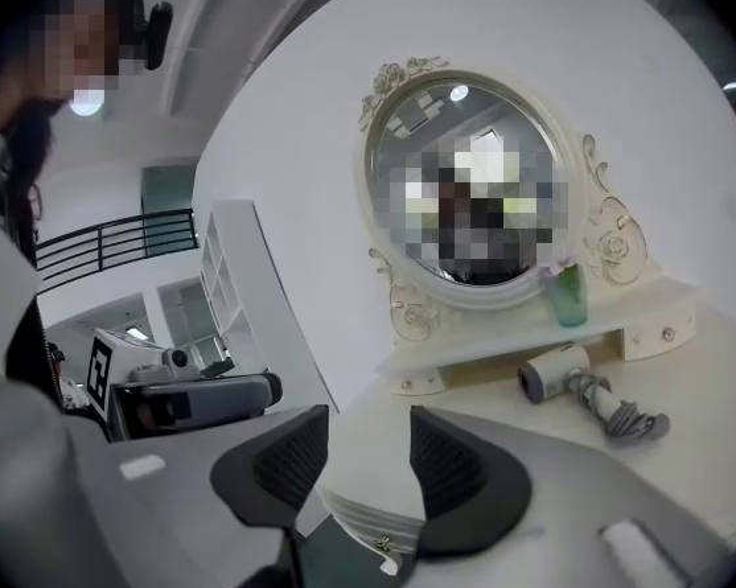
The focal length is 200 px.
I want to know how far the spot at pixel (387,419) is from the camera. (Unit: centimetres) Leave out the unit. 42.0
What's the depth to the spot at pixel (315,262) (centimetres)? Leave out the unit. 80.9
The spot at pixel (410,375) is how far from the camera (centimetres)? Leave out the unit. 46.1
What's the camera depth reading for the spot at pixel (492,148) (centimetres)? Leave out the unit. 35.3
